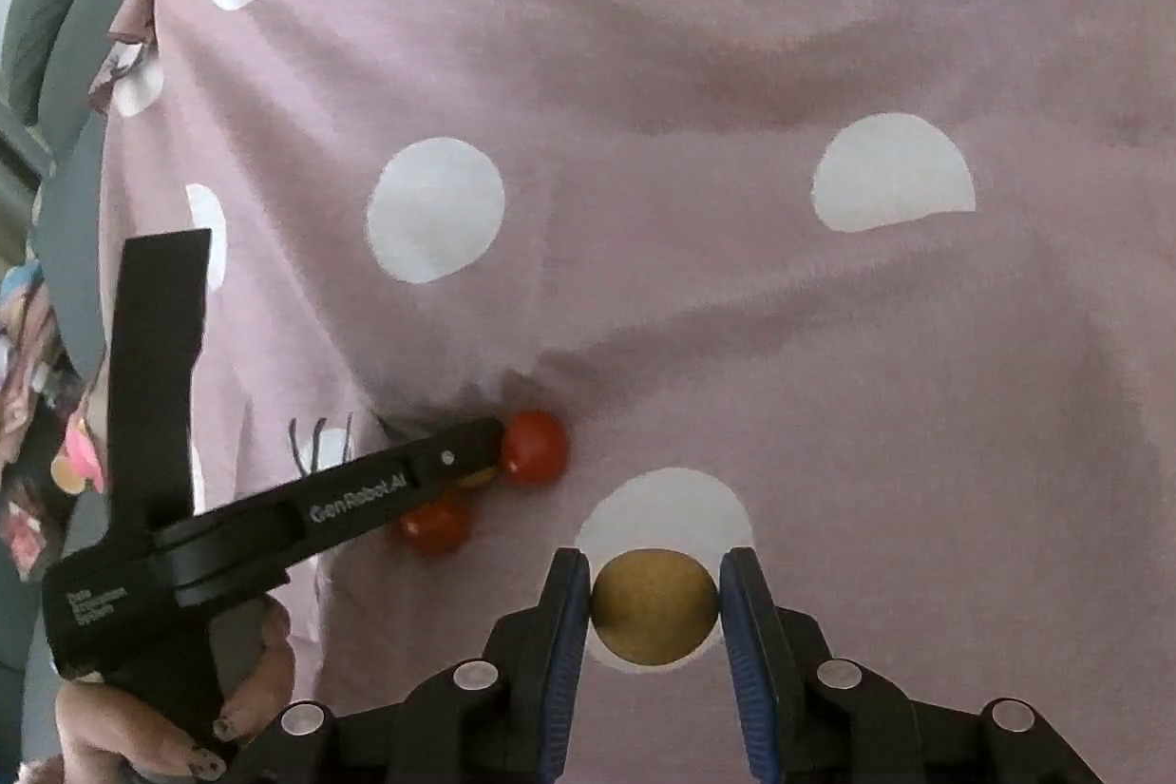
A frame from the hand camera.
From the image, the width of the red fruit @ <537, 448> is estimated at 26 millimeters.
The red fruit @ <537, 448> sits 215 millimeters from the camera.
